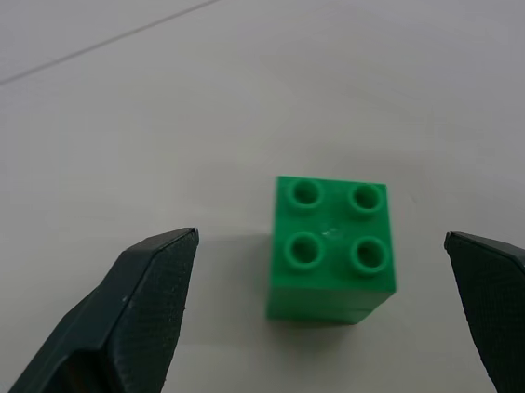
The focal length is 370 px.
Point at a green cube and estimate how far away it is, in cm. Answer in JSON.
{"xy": [332, 273], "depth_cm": 9.2}
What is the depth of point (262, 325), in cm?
11.4
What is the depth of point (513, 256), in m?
0.07
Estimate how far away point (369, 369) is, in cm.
10.9
